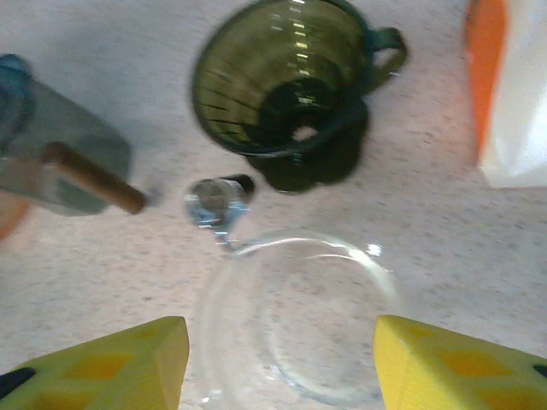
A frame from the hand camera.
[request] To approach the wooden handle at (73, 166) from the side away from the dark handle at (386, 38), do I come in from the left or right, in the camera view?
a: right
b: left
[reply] b
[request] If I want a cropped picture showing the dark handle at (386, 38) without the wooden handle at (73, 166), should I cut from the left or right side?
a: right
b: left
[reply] b
